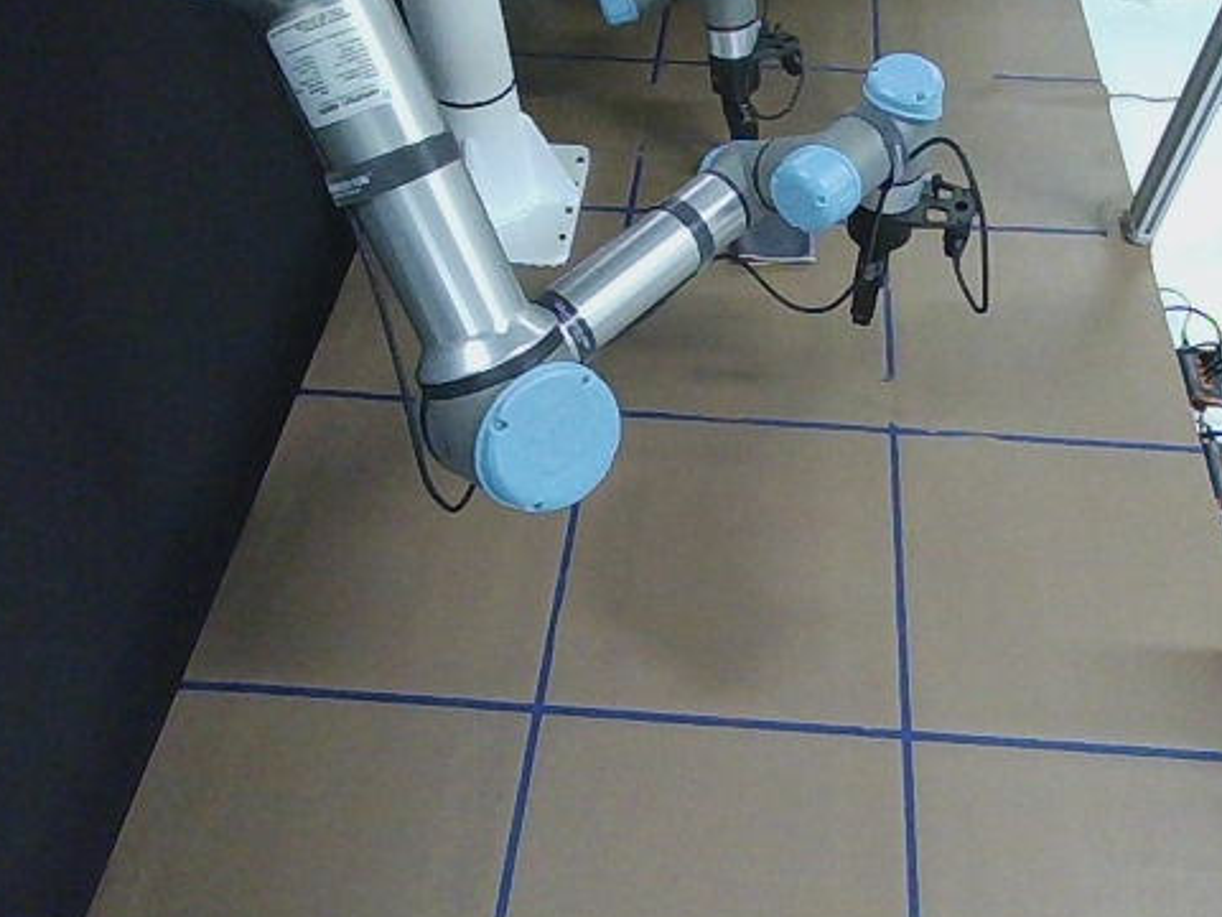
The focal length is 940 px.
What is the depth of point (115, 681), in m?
1.07
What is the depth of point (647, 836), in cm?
94.9
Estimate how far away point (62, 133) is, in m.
0.88
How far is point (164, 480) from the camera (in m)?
1.13
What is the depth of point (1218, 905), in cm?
91.1
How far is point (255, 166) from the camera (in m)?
1.26
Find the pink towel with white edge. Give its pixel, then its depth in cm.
(767, 225), 97.1 cm
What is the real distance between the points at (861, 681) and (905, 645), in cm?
6.6
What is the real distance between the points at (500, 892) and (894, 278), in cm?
96.0
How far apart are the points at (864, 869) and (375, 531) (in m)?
0.68
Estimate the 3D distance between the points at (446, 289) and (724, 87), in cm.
87.4
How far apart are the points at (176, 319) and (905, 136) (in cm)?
86.4
